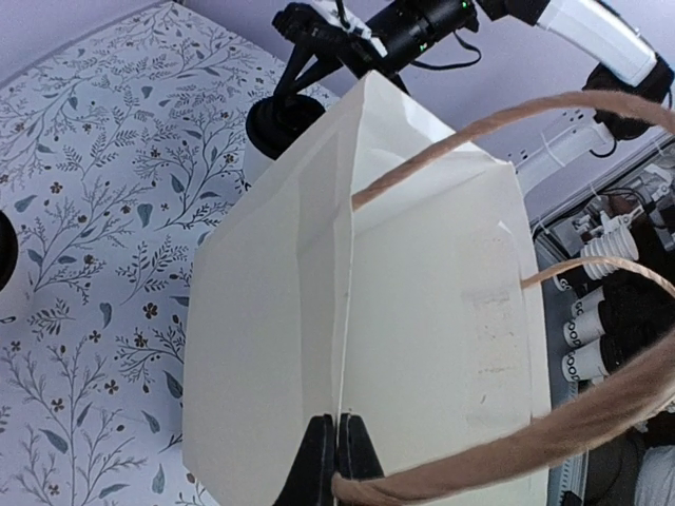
Seen from the camera, the point at [268, 104] lies at a depth of 32.6 cm.
Seen from the camera, the point at [282, 122] lies at a depth of 32.2 cm.
Seen from the camera, the point at [630, 285] lies at a depth of 61.4 cm.
Seen from the camera, the point at [575, 161] lies at a depth of 63.3 cm.
Seen from the camera, the point at [122, 62] lies at a depth of 47.6 cm.
Seen from the camera, the point at [193, 81] lies at a depth of 52.5 cm.
In the real scene, the point at [562, 201] and the point at [630, 285] are separated by 25.2 cm, point to point.
The camera's distance to the point at [562, 201] comes out to 71.1 cm.
